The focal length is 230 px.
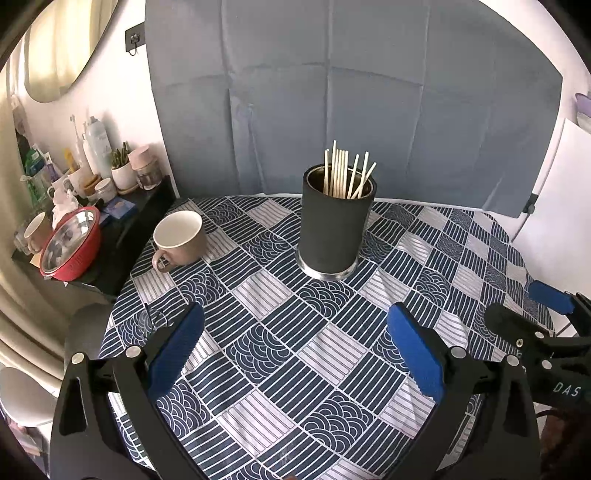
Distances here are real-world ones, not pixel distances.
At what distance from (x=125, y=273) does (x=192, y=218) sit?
185mm

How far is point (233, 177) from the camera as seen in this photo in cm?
52.5

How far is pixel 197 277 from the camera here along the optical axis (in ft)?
1.251

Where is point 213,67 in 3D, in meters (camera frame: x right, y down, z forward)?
(-0.161, -0.347, 0.334)

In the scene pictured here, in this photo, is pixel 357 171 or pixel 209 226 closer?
pixel 357 171

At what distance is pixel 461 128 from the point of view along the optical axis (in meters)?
0.383

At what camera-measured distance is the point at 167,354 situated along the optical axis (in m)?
0.070

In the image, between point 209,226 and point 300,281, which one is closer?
point 300,281

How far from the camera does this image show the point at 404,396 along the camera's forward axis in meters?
0.237

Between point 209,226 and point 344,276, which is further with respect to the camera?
point 209,226

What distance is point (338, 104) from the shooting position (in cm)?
39.0

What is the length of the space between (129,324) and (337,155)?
454mm

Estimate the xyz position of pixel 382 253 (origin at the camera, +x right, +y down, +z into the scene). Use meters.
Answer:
(0.177, 0.026, 0.432)

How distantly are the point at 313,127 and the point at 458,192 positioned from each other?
1.480 ft

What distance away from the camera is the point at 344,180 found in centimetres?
34.9

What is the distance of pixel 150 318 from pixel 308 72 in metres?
0.528

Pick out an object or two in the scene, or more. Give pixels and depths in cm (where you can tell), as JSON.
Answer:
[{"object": "beige mug", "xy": [180, 236], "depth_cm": 40.2}, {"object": "round table", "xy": [443, 258], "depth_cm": 42.3}, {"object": "grey backdrop", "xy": [351, 92], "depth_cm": 37.0}, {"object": "red bowl", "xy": [70, 241]}, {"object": "dark cylindrical holder", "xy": [335, 225], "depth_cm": 31.0}]

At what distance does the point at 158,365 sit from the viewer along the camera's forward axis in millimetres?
63
